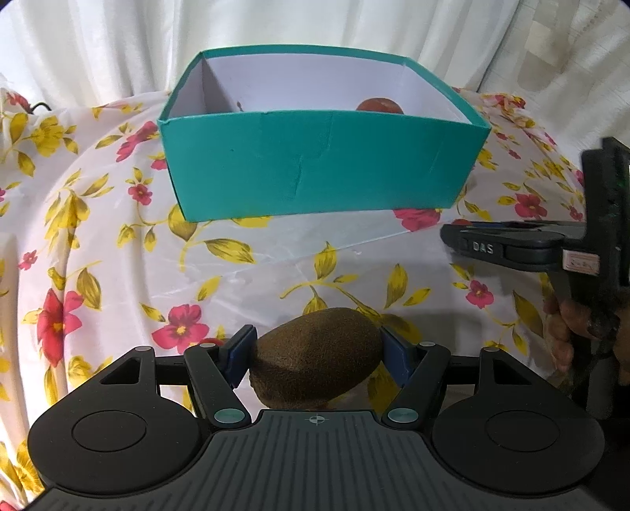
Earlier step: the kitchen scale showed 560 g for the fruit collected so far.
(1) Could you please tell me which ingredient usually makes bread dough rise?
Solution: Yeast.
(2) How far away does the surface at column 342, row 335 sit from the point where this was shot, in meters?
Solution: 0.124 meters
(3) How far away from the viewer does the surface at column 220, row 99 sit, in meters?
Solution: 0.344 meters
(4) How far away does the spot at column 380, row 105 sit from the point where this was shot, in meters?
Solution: 0.318 meters
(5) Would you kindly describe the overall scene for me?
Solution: A brown, fuzzy fruit that looks like a kiwi sits between black gripper fingers in the foreground. Behind it, an open box with a white interior and a reddish-brown round item inside rests on a floral cloth. Pale curtains hang at the back, and a hand holds another black device on the right.
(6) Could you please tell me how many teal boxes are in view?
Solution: Just one.
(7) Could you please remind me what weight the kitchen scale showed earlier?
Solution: 560 g
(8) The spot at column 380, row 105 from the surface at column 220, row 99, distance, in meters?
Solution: 0.212 meters
